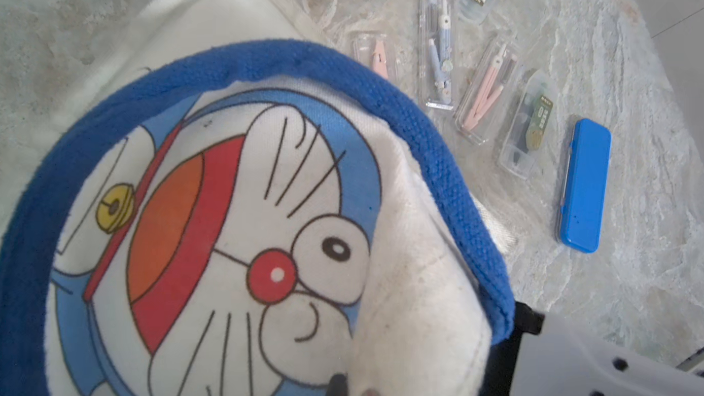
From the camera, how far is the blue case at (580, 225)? 0.405m
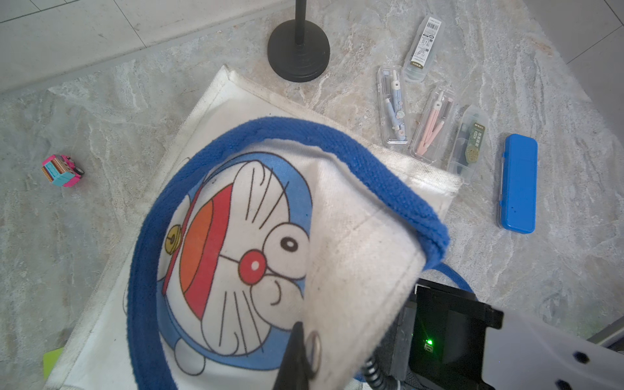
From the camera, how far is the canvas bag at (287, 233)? 0.148m
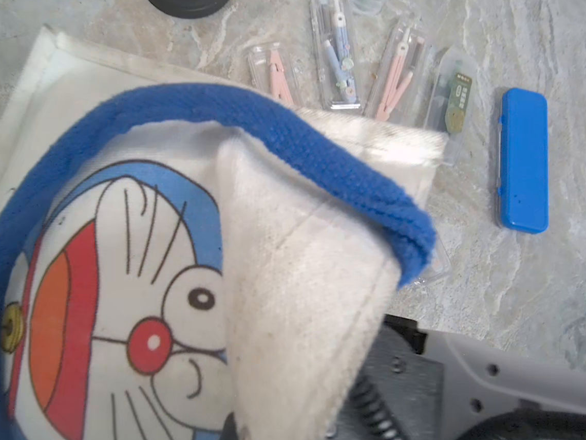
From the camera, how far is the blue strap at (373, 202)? 0.103m
